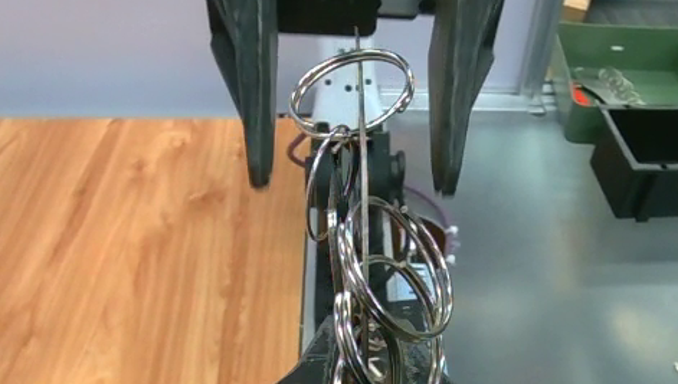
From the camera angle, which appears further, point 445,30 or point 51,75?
point 51,75

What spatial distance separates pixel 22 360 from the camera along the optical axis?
0.55m

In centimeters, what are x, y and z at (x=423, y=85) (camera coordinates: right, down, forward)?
(11.6, -14.3, 86.0)

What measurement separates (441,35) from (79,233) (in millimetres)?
576

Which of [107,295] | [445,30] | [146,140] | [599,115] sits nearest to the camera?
[445,30]

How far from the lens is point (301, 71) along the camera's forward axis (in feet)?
2.84

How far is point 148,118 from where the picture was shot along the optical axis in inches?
33.00

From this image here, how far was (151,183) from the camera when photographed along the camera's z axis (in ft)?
2.42

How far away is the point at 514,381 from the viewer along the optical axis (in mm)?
525

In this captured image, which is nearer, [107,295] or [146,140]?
[107,295]

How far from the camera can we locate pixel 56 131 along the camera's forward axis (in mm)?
816

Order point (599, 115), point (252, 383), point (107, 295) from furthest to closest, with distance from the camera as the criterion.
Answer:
point (599, 115) > point (107, 295) > point (252, 383)

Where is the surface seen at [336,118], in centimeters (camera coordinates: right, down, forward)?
(-0.2, -6.2, 54.8)

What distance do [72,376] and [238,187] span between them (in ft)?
0.91

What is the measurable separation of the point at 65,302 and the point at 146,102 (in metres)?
0.38

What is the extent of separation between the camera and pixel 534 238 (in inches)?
26.03

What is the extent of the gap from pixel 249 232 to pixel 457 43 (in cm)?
51.8

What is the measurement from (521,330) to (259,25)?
0.47m

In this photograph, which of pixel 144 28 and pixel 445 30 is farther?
pixel 144 28

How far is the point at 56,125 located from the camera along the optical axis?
32.54 inches

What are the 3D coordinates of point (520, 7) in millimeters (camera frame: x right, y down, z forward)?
(233, -234, 809)

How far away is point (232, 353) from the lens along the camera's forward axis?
0.56 meters

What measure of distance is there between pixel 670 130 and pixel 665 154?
1.31 inches
